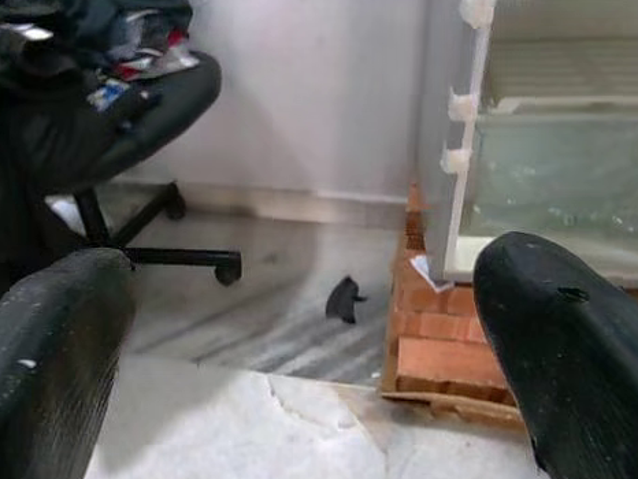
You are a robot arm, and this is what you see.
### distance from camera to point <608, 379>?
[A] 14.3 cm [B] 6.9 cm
B

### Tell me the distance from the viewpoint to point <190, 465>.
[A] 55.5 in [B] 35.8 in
B

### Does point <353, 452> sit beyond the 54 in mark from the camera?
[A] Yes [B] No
B

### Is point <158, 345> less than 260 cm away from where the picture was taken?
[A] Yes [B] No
A

